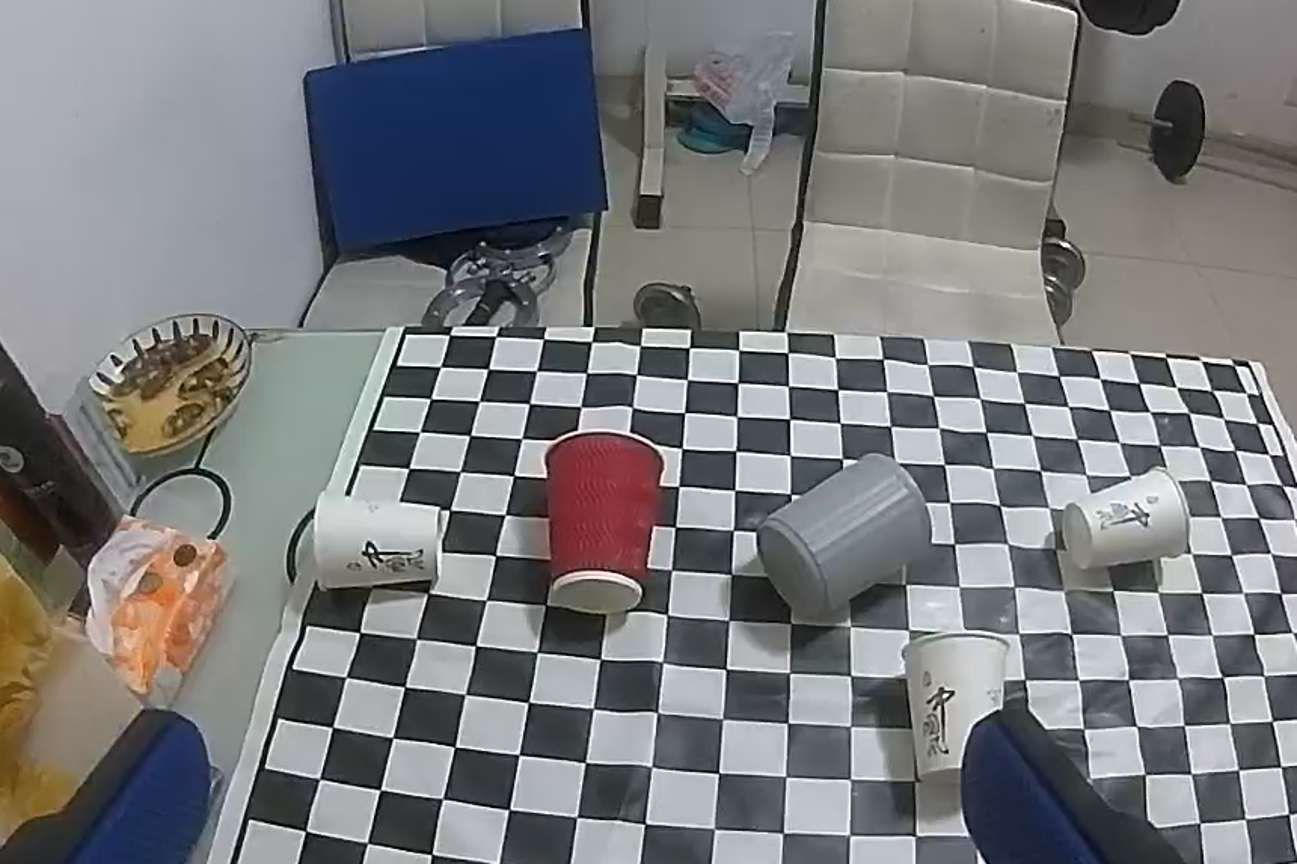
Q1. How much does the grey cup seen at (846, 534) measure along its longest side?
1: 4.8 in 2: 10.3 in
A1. 1

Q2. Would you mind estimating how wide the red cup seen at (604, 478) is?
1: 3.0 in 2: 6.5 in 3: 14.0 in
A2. 1

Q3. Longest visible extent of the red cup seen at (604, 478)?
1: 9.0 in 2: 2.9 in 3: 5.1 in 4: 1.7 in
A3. 3

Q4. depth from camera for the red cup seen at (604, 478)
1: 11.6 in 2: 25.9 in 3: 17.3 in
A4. 2

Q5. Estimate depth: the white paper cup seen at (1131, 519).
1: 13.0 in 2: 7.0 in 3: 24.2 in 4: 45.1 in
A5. 3

